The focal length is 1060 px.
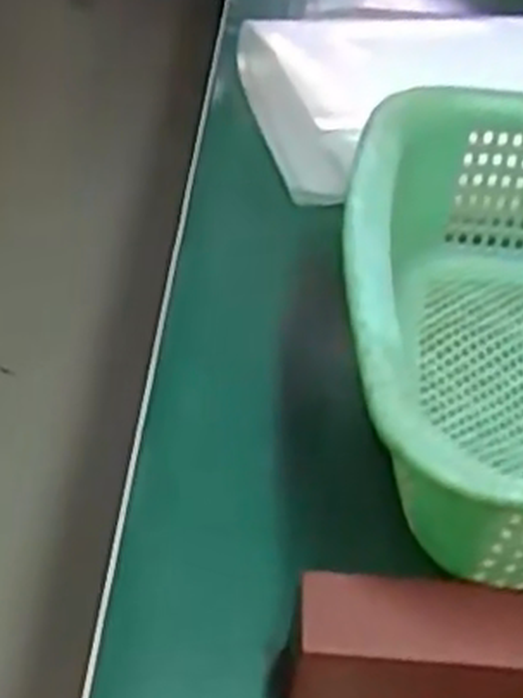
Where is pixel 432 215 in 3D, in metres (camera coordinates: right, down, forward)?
(0.071, -0.056, 0.440)

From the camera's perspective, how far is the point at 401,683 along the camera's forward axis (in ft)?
0.928

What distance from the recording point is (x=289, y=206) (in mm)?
493

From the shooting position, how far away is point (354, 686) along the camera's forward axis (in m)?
0.284

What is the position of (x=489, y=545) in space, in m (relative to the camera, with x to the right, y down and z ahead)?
(0.067, 0.057, 0.306)

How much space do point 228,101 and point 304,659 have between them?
1.146 feet

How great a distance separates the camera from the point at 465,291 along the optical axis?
0.442m

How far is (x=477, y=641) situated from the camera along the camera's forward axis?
0.280 meters

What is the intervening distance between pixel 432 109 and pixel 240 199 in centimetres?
11.4

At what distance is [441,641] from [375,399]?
6.7cm

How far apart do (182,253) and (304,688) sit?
8.90 inches

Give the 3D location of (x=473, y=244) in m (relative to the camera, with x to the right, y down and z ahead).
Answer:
(0.091, -0.045, 0.452)

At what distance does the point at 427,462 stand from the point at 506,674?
61mm

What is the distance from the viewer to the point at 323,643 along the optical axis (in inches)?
10.85

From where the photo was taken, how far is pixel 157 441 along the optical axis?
385 mm

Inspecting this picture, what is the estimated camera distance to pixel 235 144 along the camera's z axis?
52.7 centimetres

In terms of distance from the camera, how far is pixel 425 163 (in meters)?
0.427
